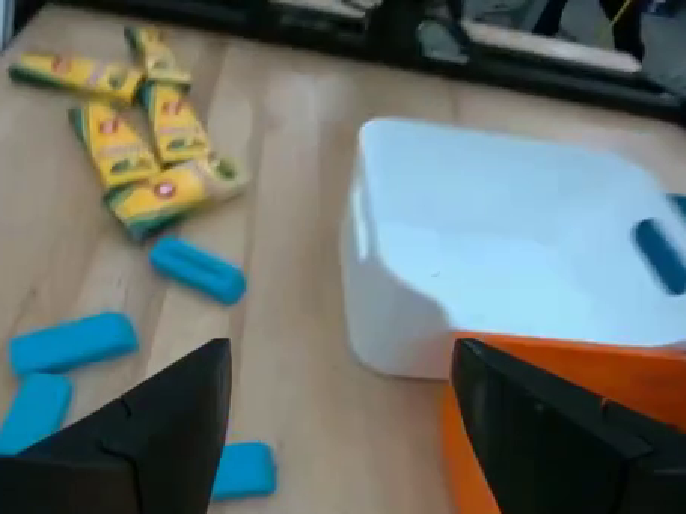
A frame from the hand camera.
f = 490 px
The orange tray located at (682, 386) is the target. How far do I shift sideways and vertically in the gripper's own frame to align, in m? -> right by 0.192 meters and down by 0.088 meters
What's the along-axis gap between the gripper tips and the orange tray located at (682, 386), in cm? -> roughly 12.1 centimeters
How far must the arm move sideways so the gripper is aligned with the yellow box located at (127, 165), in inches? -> left by 4.9 inches
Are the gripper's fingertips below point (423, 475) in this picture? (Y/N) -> N
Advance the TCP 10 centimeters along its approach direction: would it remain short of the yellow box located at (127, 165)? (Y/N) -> Y
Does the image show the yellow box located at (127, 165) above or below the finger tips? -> above
